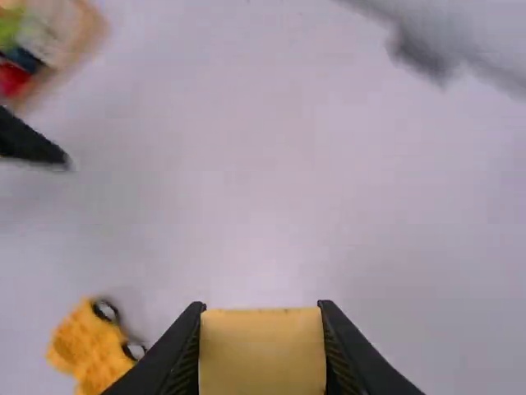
What is the fingertip distance to the yellow block at 263,355? No need to be exact. Answer in a sentence.
The yellow block at 263,355 is located 15 mm from the end effector's fingertips.

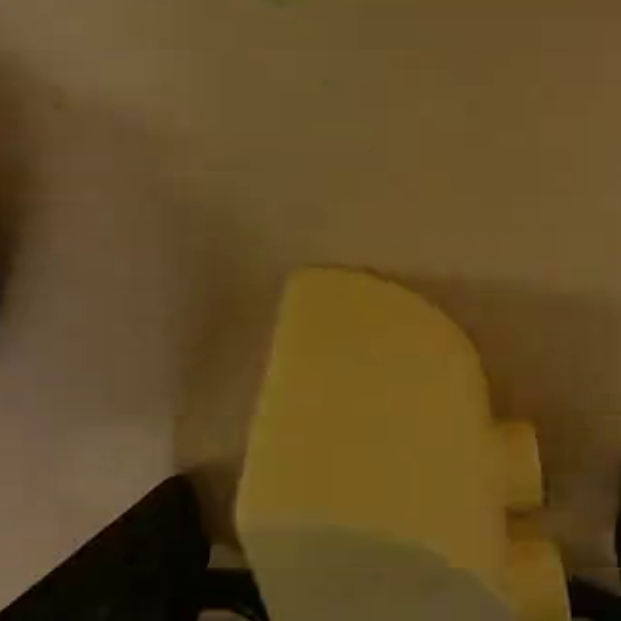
What is the fingertip distance to the yellow block at 380,480? No need to be exact. Answer in a sentence.
The yellow block at 380,480 is located 39 mm from the end effector's fingertips.

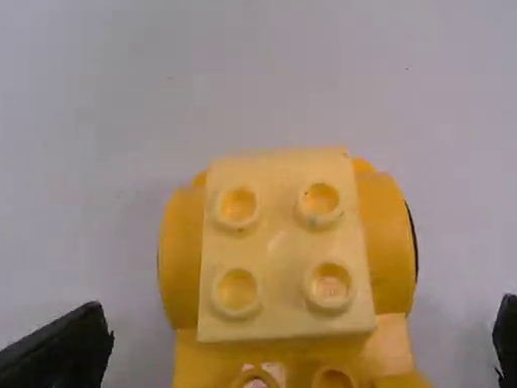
What is the fingertip distance to the pale yellow four-stud brick at 282,246? No need to be exact. Answer in a sentence.
The pale yellow four-stud brick at 282,246 is located 27 mm from the end effector's fingertips.

